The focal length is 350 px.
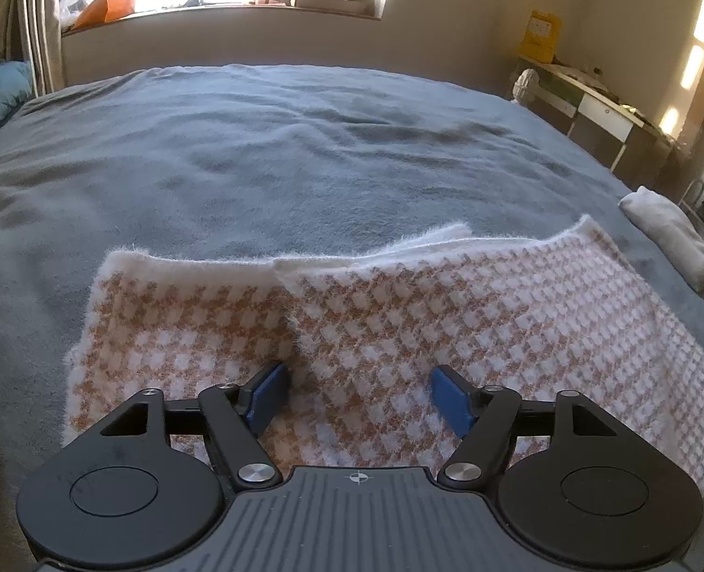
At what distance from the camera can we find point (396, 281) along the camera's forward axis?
0.550 feet

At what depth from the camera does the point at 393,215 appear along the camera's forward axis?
31.5cm

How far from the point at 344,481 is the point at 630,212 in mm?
674

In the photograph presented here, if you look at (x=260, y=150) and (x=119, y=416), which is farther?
(x=260, y=150)

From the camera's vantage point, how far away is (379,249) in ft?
0.913

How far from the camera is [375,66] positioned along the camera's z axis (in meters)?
1.326

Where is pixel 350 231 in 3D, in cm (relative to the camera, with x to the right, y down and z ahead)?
(-0.1, -4.5, 28.7)

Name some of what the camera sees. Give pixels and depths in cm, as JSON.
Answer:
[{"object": "grey bedspread", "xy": [289, 146], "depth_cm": 37.5}]

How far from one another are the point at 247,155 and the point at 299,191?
0.290 ft

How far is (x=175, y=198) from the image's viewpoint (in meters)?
0.279

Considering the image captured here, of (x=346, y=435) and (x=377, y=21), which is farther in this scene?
(x=377, y=21)

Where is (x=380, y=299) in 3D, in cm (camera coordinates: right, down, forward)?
(1.3, 0.6, 16.3)

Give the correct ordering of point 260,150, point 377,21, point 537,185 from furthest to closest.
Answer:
point 377,21 → point 537,185 → point 260,150

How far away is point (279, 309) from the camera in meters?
0.156

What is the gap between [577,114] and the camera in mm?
1143

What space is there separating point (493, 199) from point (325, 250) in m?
0.233

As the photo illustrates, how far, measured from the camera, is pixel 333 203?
1.016 ft

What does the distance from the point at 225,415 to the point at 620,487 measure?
0.306 ft
